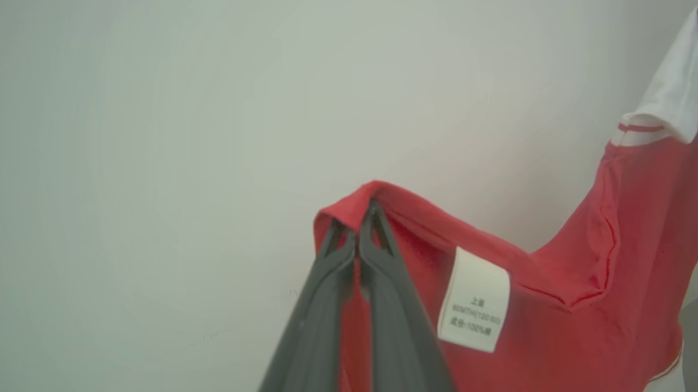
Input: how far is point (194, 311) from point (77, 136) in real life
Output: I get 7.7 inches.
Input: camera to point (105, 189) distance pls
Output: The depth is 11.3 inches.
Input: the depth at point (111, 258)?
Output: Approximately 9.9 inches.
